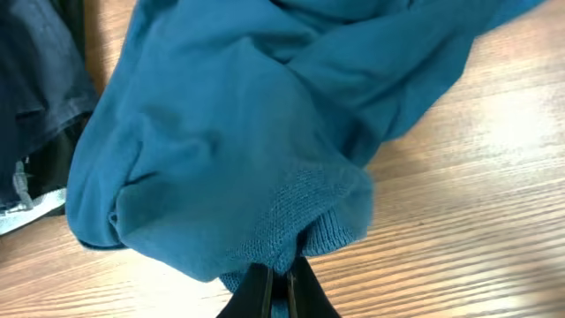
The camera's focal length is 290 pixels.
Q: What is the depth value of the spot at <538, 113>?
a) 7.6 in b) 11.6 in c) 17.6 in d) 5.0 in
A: b)
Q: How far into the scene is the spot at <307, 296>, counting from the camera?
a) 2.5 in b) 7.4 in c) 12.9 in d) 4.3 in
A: a)
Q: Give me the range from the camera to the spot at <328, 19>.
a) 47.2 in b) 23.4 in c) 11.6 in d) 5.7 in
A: c)
